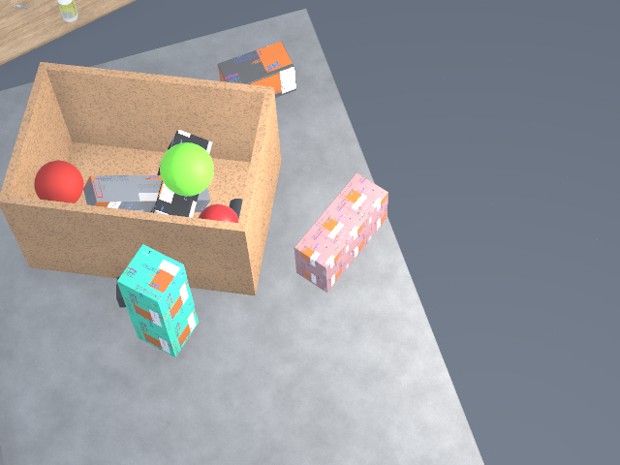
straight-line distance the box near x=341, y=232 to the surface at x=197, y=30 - 5 feet
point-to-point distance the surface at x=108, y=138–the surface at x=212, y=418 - 2 feet
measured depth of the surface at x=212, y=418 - 7 feet
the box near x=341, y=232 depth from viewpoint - 7 feet
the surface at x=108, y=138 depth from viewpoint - 7 feet
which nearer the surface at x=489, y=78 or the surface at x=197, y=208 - the surface at x=197, y=208
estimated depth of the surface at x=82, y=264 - 7 feet
